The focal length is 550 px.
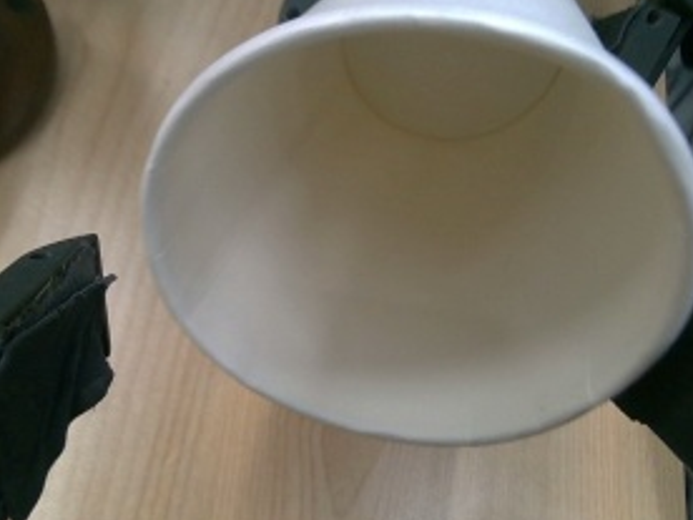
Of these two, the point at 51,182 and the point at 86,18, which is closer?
the point at 51,182

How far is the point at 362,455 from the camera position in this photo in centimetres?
18.4

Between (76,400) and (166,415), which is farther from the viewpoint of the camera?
(166,415)

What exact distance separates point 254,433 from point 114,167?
4.21 inches

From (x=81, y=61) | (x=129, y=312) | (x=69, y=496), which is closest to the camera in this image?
(x=69, y=496)

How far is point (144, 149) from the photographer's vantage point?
19.6 centimetres

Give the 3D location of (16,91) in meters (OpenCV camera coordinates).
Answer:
(-0.116, -0.059, 0.179)

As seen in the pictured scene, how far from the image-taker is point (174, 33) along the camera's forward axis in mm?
214

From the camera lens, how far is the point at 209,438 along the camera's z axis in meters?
0.173

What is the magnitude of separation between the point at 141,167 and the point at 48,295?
0.428 ft

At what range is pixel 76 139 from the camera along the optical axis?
191 mm

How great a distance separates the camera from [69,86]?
196 mm

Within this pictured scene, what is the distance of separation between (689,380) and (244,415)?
0.440ft

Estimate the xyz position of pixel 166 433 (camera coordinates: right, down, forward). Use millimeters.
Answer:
(-57, 55, 170)

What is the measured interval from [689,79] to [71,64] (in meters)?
0.311

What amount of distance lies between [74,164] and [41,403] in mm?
141

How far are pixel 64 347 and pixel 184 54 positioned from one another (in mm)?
169

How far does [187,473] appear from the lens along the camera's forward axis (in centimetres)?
16.8

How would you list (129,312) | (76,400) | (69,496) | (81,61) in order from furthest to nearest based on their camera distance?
(81,61) > (129,312) > (69,496) > (76,400)

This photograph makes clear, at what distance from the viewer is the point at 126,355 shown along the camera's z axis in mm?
173

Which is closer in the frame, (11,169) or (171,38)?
(11,169)

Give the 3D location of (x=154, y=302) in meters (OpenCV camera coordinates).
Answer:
(-0.066, 0.015, 0.181)

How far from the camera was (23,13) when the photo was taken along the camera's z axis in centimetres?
18.7
